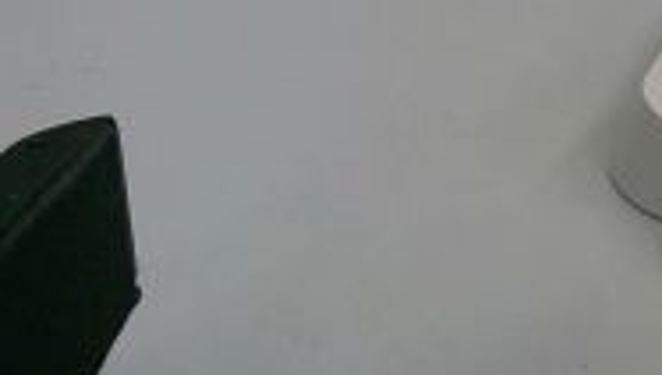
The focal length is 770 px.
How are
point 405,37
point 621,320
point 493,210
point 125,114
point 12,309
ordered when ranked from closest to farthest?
point 12,309 < point 621,320 < point 493,210 < point 125,114 < point 405,37

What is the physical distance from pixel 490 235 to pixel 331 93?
75 millimetres

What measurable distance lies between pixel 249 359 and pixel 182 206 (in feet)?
0.178

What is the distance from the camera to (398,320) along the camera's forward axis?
0.622 ft

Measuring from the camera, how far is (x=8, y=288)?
0.247 feet

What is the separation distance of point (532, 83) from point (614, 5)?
0.198 feet

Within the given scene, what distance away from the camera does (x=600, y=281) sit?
0.196 m

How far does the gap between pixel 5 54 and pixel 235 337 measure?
0.480 ft

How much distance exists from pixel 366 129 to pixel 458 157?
3.0 cm

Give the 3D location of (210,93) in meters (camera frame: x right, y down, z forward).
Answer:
(-0.039, -0.030, 0.253)

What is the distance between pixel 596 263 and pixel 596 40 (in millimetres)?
103

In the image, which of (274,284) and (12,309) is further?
(274,284)

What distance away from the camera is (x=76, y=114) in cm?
24.7

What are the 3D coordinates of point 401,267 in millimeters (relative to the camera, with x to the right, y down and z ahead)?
(19, 21, 201)

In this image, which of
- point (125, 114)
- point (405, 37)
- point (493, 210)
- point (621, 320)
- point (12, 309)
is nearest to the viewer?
point (12, 309)

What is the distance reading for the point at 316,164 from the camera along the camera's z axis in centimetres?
22.9

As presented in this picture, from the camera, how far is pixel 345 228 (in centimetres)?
21.1

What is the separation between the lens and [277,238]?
20.9 centimetres

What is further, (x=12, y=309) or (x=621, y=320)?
(x=621, y=320)

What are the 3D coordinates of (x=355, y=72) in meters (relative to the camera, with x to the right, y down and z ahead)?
(0.009, -0.039, 0.259)

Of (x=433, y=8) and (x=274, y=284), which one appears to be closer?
(x=274, y=284)

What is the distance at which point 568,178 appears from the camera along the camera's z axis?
22.2 cm

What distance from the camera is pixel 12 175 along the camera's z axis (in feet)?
0.284
